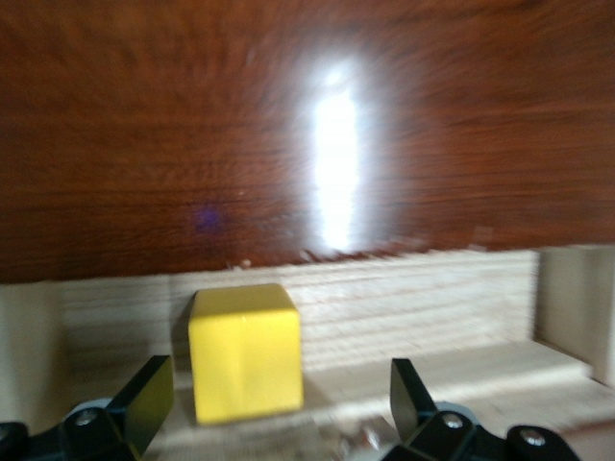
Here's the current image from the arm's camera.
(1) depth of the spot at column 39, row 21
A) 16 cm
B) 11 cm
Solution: B) 11 cm
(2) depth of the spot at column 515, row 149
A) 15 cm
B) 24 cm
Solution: A) 15 cm
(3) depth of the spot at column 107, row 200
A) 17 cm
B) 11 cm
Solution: B) 11 cm
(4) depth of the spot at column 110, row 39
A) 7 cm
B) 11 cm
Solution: B) 11 cm
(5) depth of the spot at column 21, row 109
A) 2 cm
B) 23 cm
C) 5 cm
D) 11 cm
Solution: D) 11 cm
